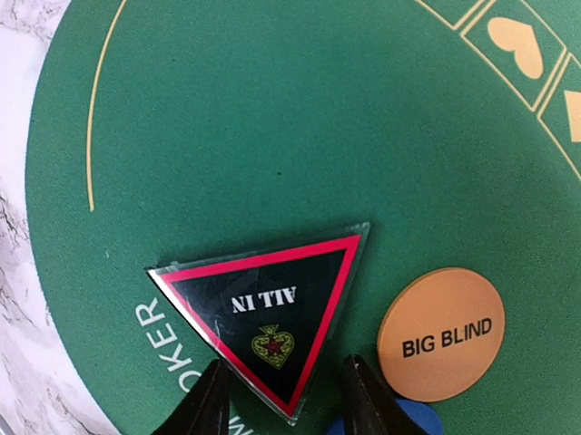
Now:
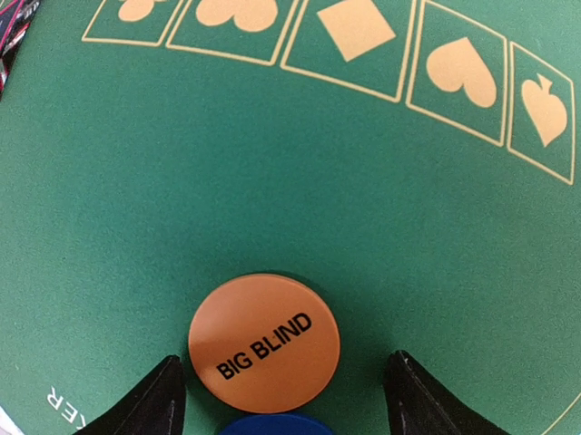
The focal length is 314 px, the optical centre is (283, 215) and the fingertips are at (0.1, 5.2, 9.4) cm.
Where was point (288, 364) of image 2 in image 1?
[458, 359]
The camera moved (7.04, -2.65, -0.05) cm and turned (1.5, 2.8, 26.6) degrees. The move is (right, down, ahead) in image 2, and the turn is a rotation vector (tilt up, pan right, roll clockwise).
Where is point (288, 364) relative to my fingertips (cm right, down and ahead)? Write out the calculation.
Match in image 1: (458, 359)
Lens distortion: too large to triangulate
Estimated depth ≈ 9.1 cm
Right of the camera ≈ 0.2 cm
Down from the camera ≈ 4.7 cm
Offset = (right, down, depth) - fingertips = (0.2, 4.7, 9.1) - (0.1, 5.2, 9.4) = (0.1, -0.5, -0.3) cm
Between the fingers? yes
